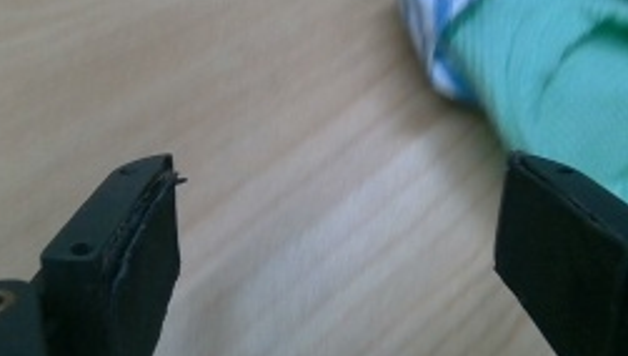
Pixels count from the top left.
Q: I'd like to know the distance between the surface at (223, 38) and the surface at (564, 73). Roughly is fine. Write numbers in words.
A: Ten centimetres.
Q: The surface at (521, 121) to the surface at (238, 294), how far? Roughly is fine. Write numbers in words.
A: Nine centimetres.
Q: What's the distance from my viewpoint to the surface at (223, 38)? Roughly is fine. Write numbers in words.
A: Seventeen centimetres.
